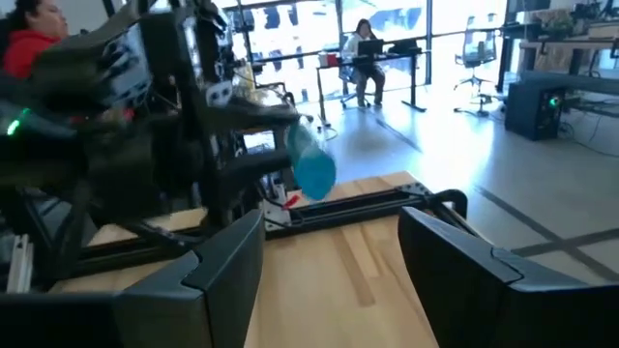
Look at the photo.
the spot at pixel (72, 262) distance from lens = 57 centimeters
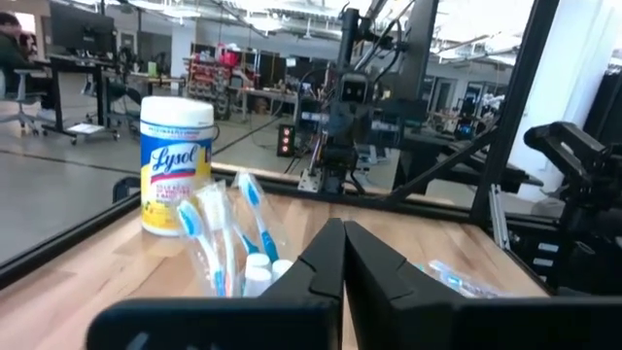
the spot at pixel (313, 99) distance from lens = 56 centimeters
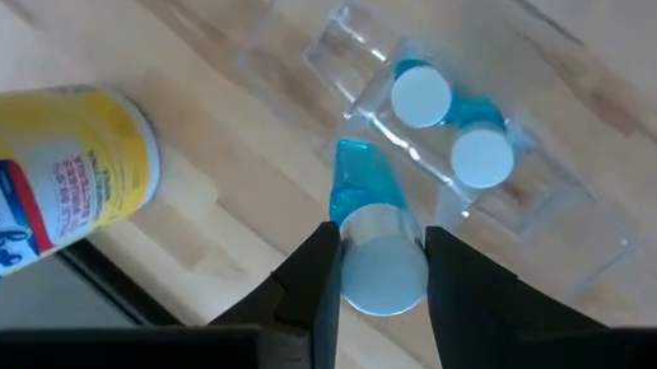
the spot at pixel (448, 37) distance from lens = 25 centimeters
